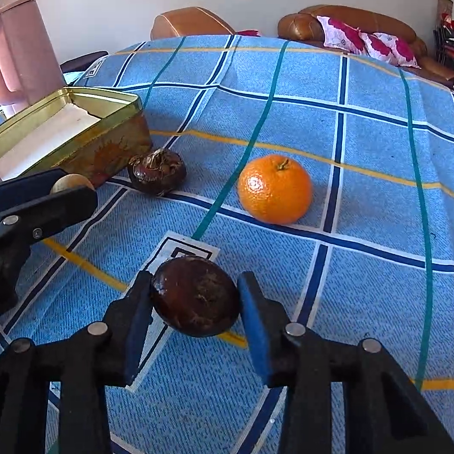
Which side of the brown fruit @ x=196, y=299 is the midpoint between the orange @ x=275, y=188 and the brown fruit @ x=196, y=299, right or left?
Right
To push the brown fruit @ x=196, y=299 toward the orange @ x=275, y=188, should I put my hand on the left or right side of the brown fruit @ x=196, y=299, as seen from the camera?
Left
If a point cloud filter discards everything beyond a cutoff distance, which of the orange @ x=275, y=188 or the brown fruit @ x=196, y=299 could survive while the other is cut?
The brown fruit
